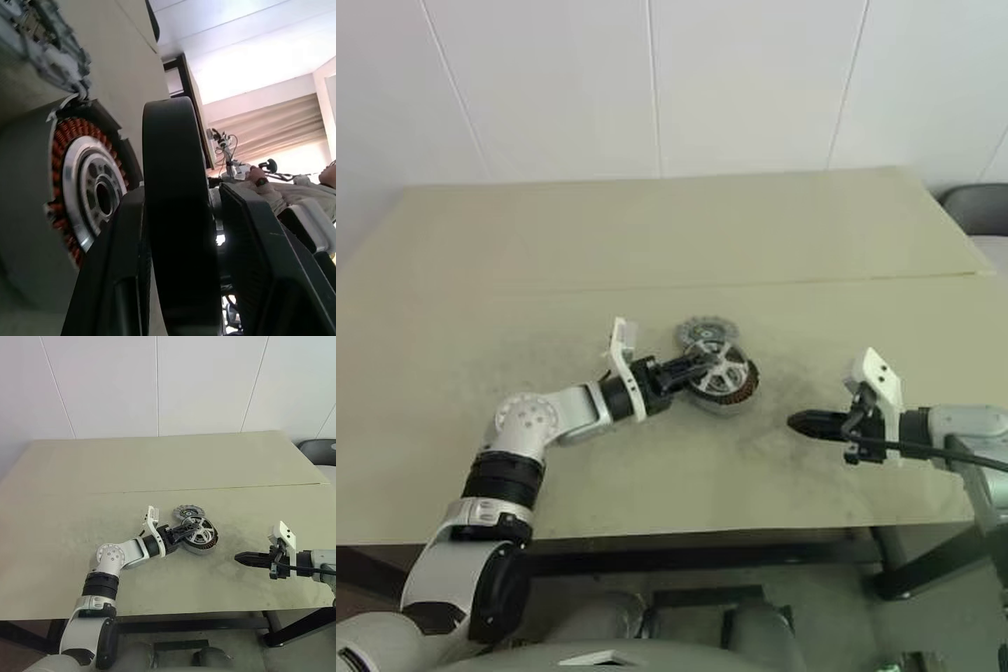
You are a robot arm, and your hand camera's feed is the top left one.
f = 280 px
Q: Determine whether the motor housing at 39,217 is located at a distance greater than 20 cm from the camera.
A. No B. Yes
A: A
